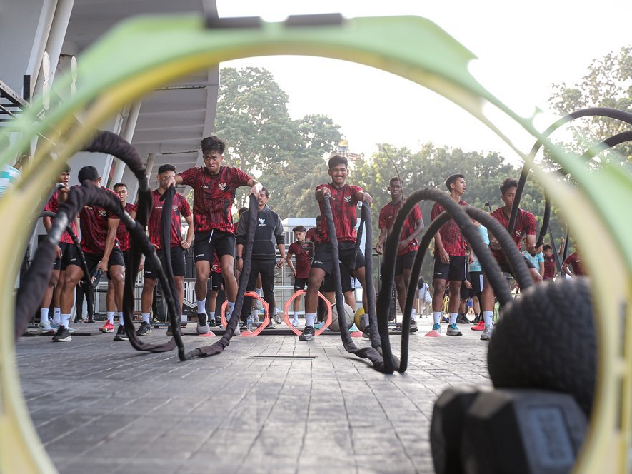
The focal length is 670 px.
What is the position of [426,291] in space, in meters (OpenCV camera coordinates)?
(5.03, 2.48, 30.19)

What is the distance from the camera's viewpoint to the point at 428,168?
53201 millimetres

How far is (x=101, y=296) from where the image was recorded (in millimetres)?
22881

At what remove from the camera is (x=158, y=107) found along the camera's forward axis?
2241cm

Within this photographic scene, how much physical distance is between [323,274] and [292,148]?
51.0 m

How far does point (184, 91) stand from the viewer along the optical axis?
20.9 m

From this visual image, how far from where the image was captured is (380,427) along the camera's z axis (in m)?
2.77

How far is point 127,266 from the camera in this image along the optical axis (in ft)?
17.0

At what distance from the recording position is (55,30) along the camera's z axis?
12.8 m

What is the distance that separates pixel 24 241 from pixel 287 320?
803 centimetres

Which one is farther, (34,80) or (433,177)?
(433,177)

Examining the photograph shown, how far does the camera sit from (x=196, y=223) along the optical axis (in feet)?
29.9

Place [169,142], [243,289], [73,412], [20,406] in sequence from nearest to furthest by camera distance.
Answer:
1. [20,406]
2. [73,412]
3. [243,289]
4. [169,142]

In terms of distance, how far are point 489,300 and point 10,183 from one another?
7040 mm

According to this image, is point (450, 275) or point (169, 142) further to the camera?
point (169, 142)

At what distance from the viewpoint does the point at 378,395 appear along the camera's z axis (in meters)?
3.67

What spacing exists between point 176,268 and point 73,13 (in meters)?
8.47

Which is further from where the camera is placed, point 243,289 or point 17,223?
point 243,289

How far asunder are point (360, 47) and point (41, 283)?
1.15m

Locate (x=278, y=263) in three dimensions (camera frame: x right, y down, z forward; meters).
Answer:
(-0.74, 0.53, 13.21)

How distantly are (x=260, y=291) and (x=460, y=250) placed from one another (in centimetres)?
1018

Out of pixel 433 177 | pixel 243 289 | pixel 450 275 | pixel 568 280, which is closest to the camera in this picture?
pixel 568 280

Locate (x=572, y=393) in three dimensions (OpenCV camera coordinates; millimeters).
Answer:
(647, 396, 1674)
